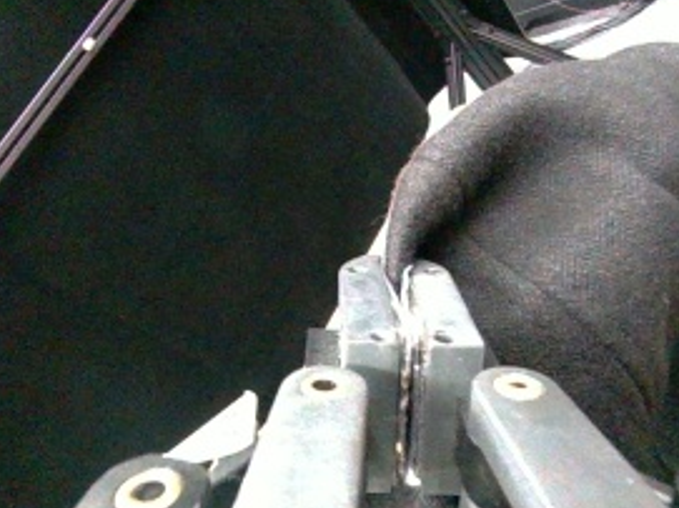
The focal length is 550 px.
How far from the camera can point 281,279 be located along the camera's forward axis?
1434mm

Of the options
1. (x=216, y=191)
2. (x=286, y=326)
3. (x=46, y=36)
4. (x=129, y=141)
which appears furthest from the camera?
(x=286, y=326)

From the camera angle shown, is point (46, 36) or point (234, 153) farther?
point (234, 153)

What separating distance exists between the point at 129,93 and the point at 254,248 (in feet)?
1.496

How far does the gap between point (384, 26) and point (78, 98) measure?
86.5 cm

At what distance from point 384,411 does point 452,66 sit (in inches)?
67.33

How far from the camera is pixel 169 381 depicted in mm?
1292

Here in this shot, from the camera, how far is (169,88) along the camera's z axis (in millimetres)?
1212

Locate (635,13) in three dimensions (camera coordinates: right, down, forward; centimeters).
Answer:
(82.6, -67.2, 152.1)

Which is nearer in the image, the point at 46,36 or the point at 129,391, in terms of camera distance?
the point at 46,36

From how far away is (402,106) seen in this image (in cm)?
159.9

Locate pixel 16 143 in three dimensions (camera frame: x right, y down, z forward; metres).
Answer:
(-0.619, -0.211, 1.045)

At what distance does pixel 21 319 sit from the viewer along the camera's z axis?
1.100 m

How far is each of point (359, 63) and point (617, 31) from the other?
29.59 inches

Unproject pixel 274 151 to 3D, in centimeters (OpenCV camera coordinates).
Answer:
(-16.4, -25.8, 138.0)

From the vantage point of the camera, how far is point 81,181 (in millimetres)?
1132

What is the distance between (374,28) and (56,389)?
1.225 meters

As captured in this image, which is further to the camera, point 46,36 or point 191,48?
point 191,48

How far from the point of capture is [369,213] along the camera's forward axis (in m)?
1.578

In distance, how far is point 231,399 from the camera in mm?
1387

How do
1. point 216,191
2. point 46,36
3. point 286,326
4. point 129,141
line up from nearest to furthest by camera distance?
point 46,36 < point 129,141 < point 216,191 < point 286,326

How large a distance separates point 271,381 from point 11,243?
2.304 ft

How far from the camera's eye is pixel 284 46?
1.362 m
